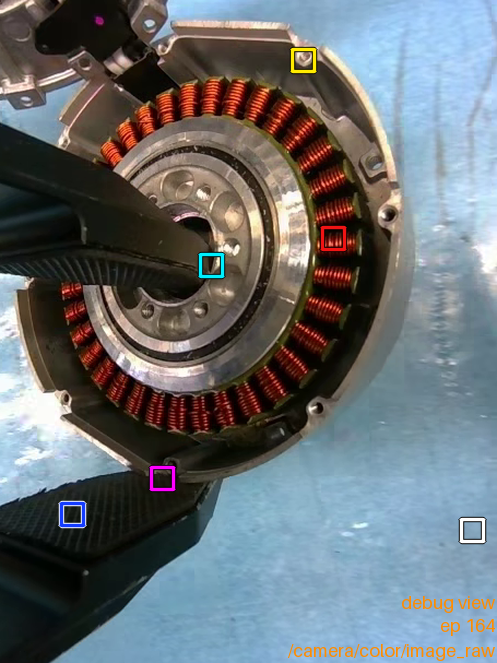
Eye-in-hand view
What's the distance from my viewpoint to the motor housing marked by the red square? The z-distance from the camera to the motor housing marked by the red square is 8.1cm.
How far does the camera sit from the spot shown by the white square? The spot shown by the white square has a depth from the camera of 10.4cm.
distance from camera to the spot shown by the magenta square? The distance between the lens and the spot shown by the magenta square is 9.1cm.
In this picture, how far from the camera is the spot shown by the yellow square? The estimated depth of the spot shown by the yellow square from the camera is 8.5cm.
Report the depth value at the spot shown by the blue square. In camera coordinates, the spot shown by the blue square has a depth of 7.2cm.
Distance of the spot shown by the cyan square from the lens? From where the picture was taken, the spot shown by the cyan square is about 9.2cm away.
